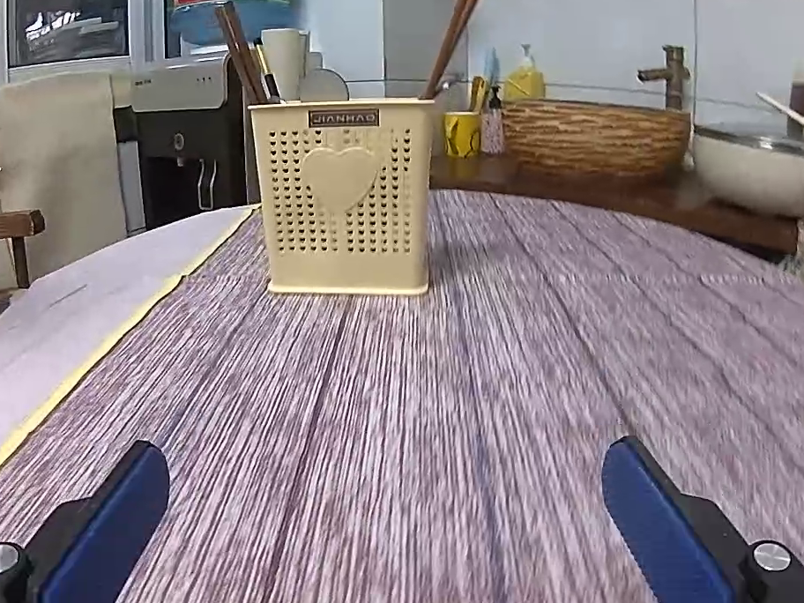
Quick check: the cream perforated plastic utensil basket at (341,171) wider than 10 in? no
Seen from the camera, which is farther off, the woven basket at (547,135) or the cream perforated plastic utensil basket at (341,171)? woven basket
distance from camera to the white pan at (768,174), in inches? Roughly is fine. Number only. 26
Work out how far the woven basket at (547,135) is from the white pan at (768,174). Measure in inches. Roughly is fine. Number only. 15
